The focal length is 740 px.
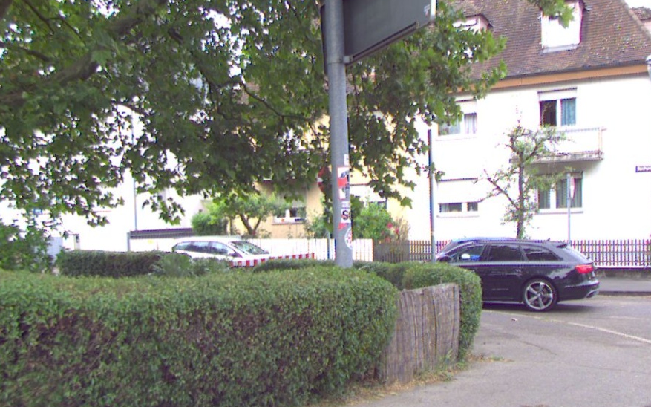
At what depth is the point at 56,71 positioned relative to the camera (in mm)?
8718

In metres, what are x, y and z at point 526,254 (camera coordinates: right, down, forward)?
(4.20, 1.03, 15.72)

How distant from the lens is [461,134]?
28496 mm

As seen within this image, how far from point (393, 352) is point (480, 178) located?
22.0m

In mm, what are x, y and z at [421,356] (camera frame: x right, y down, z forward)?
(943, 1451, 7220)

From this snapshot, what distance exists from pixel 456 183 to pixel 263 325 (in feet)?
78.8

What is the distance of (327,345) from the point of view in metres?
5.69

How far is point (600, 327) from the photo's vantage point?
11.6m

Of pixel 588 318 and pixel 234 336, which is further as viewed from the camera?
pixel 588 318

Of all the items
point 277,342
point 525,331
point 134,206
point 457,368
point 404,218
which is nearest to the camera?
point 277,342

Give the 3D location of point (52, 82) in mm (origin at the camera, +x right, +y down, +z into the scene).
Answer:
(-2868, -1218, 7647)

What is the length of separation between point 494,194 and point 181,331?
24.2 meters

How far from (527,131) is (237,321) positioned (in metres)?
20.1

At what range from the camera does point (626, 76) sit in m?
25.9

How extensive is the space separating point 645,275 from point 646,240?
1024 millimetres

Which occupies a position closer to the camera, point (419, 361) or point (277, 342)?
point (277, 342)

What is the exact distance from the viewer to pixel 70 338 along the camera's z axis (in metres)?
4.18

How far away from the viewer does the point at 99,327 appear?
4239 millimetres

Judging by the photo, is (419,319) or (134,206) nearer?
(419,319)

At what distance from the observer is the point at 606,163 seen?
85.8 ft

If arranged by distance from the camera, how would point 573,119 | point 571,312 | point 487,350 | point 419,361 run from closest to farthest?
point 419,361 → point 487,350 → point 571,312 → point 573,119

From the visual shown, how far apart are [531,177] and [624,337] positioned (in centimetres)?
1452

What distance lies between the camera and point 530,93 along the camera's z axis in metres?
27.2
